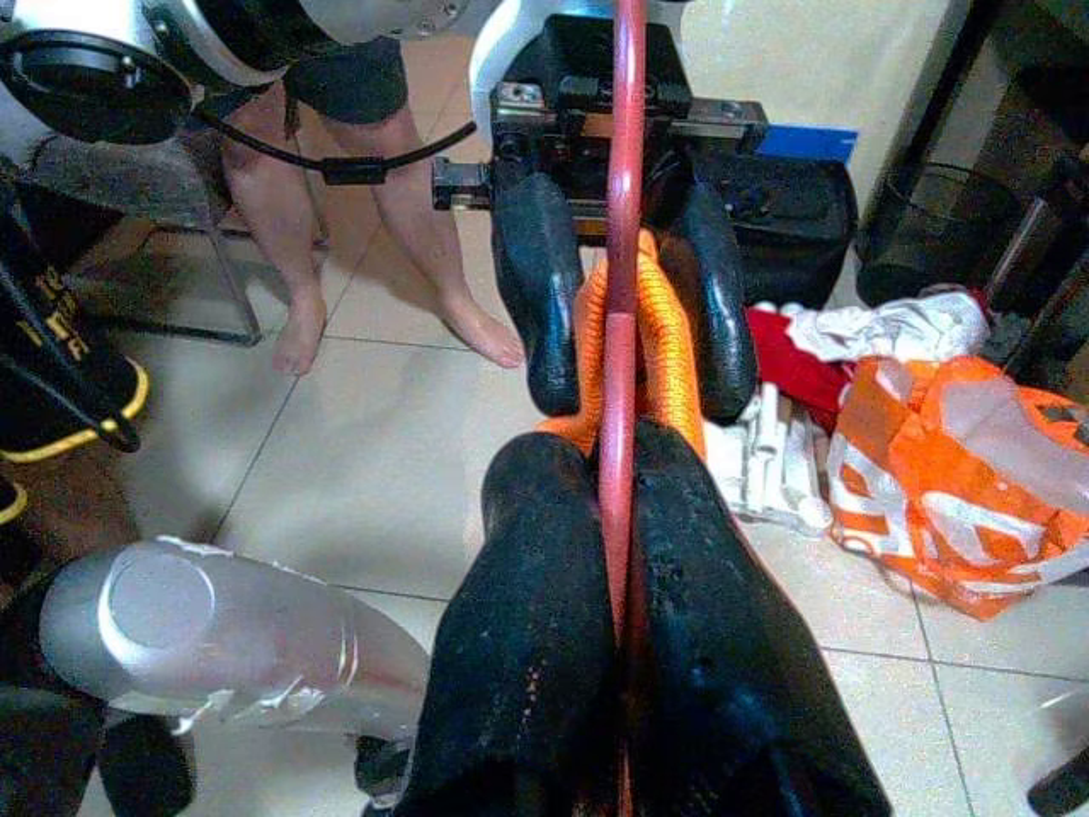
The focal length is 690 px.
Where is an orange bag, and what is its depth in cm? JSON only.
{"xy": [958, 467], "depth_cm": 83.6}
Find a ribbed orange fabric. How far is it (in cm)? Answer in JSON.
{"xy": [671, 399], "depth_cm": 11.5}
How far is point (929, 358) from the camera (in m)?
1.13
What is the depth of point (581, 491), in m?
0.07
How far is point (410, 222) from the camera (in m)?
1.23
